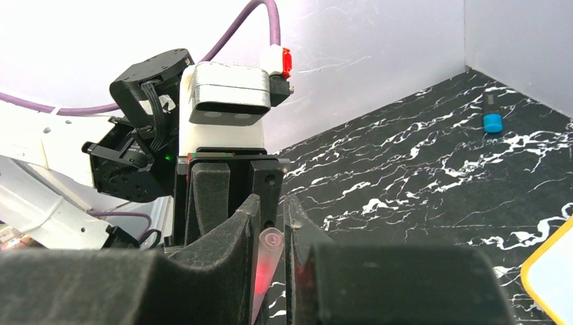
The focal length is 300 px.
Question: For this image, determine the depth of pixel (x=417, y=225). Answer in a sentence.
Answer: It's roughly 43.3cm from the lens.

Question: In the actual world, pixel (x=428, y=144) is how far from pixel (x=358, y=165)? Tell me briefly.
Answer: Estimated: 13.1cm.

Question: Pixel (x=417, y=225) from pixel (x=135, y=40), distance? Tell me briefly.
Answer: Best guess: 59.7cm.

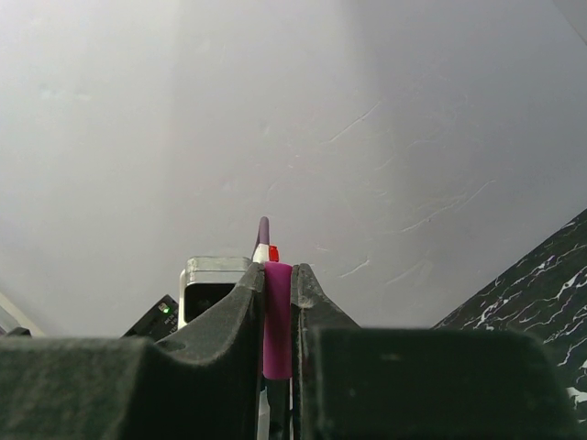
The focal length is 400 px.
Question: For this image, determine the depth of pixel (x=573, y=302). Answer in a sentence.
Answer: It's roughly 44.5cm from the lens.

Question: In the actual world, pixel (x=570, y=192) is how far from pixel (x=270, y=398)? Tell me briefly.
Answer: Estimated: 59.4cm.

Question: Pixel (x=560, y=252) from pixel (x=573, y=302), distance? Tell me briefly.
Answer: Best guess: 10.9cm.

